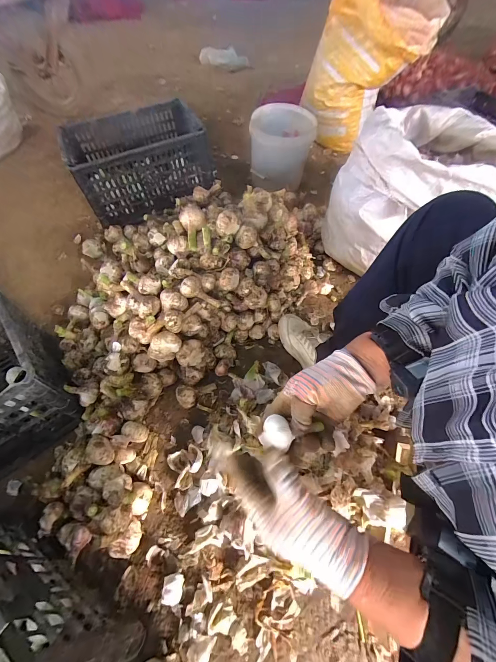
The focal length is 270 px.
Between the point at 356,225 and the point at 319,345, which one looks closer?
the point at 319,345

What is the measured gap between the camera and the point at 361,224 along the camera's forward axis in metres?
0.727

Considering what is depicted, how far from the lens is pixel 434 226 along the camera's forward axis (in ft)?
1.467

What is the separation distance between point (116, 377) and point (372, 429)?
59.4 centimetres

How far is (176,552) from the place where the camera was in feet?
1.656

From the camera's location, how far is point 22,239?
39.36 inches

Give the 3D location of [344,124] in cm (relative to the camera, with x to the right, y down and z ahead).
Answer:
(46.7, -99.9, 132.1)

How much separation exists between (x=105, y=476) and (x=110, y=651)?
0.809 ft

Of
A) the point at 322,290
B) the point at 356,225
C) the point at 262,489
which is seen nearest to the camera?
the point at 262,489

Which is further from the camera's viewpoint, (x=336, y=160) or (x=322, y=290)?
(x=336, y=160)

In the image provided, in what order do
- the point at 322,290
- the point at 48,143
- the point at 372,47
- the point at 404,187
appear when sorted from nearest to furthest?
the point at 404,187, the point at 322,290, the point at 372,47, the point at 48,143

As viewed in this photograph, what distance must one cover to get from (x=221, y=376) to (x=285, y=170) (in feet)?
3.783

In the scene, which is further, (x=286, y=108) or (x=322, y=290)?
(x=286, y=108)

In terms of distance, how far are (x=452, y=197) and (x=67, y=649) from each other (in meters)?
0.791

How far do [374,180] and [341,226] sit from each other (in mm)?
182

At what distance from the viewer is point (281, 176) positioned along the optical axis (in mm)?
1376

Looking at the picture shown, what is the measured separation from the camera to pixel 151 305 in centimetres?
56.9

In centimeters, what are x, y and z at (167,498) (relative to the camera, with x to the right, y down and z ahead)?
(-16.7, 34.6, 56.2)

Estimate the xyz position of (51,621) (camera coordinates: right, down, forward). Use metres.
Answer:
(-0.248, 0.366, 0.344)

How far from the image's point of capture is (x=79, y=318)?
78.3 centimetres

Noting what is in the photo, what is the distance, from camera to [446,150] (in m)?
0.751

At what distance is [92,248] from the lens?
3.040ft

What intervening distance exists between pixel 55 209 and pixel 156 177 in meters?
0.498
